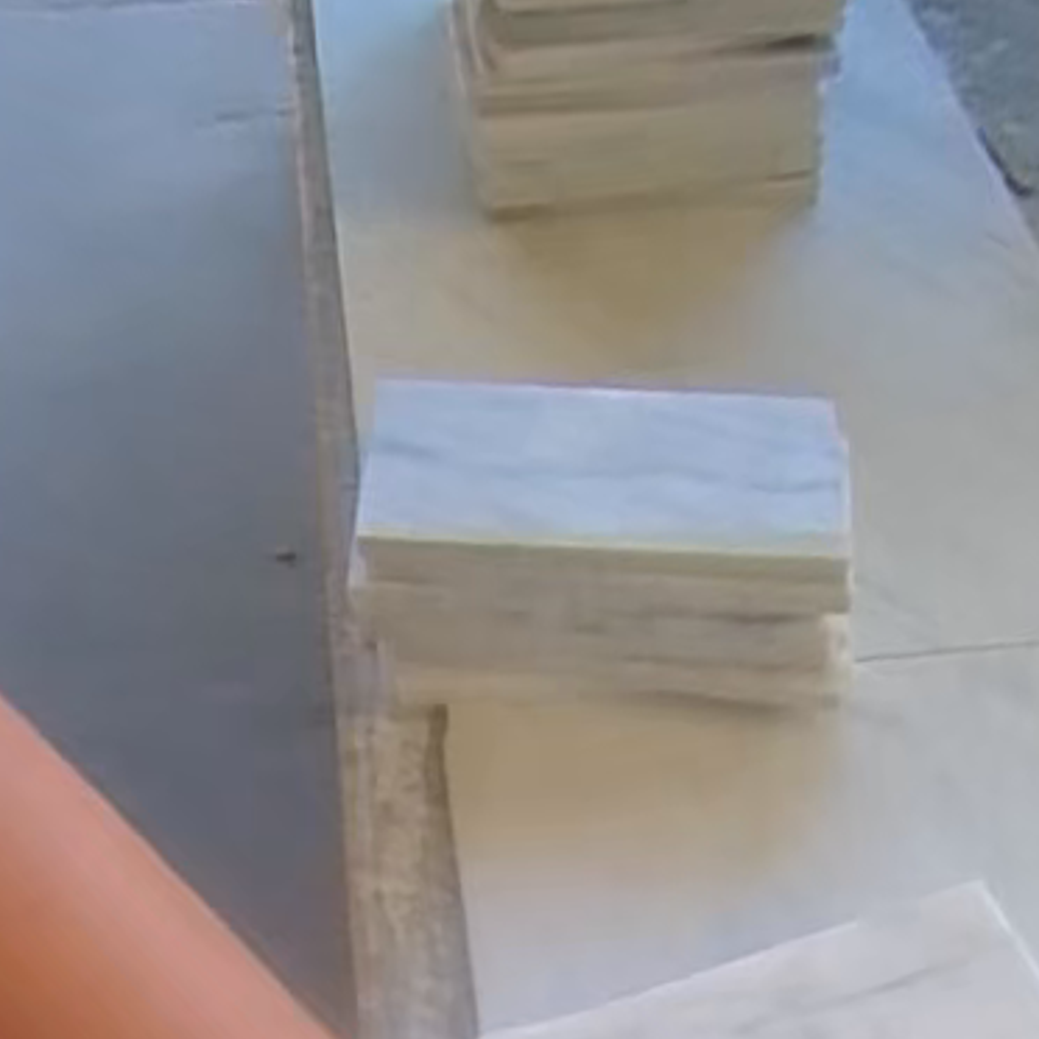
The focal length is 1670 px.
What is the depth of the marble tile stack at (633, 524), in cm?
56.4
